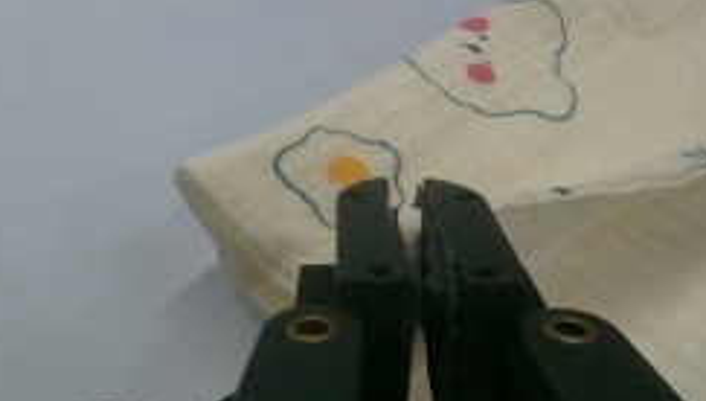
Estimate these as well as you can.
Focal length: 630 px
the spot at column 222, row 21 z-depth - 231 millimeters
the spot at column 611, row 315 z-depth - 146 millimeters
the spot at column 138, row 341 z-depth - 147 millimeters
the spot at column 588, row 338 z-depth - 74 millimeters
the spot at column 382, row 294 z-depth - 85 millimeters
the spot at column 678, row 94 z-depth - 196 millimeters
